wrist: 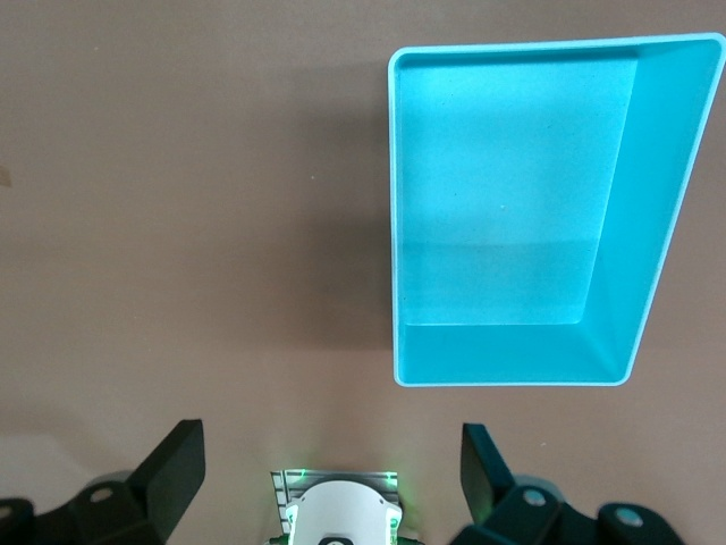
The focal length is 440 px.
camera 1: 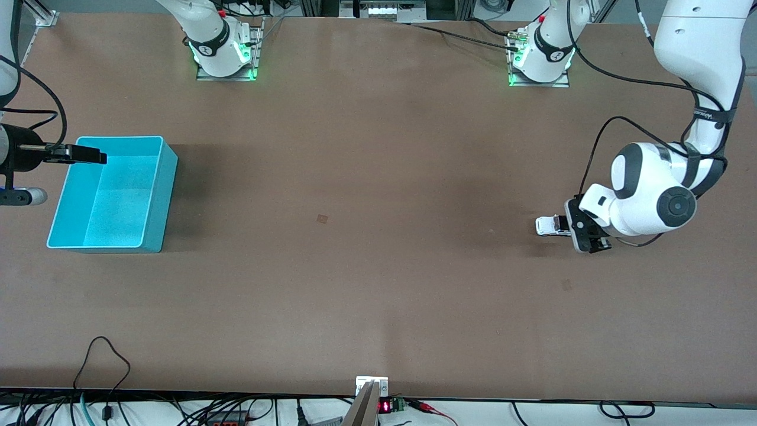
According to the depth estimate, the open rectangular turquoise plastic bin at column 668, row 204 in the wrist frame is 36.8 centimeters from the camera.
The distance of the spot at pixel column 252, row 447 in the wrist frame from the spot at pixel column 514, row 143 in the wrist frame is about 55.6 centimeters.
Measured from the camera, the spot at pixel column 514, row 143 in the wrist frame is 43.9 centimeters away.
